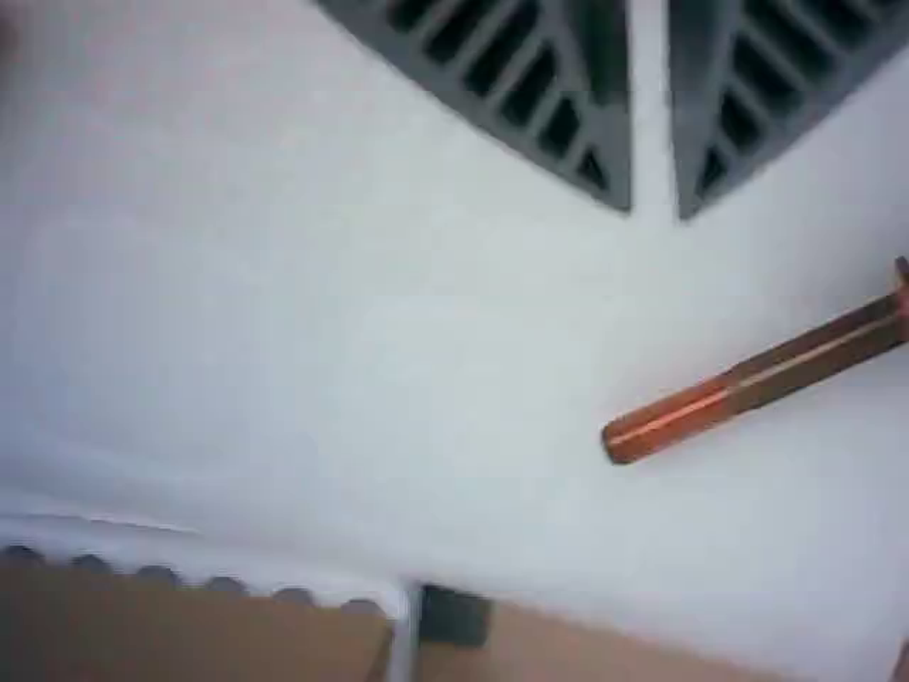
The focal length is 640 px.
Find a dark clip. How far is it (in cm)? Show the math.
Location: (455, 615)
Endpoints: (451, 644), (456, 591)
Size in pixels = sqrt((456 - 451)^2 + (644 - 591)^2) = 53 px
Physical size ≈ 1.9 cm
Depth = focal length * physical size / size in pixels = 640 * 1.9 / 53 = 22.9 cm
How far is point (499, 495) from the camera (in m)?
0.25
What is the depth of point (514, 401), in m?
0.26
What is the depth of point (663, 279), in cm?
27.6
